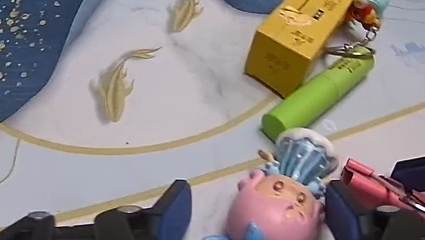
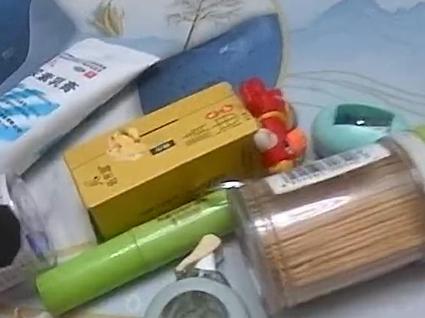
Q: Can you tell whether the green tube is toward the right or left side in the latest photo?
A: Left.
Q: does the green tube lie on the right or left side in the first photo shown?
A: Right.
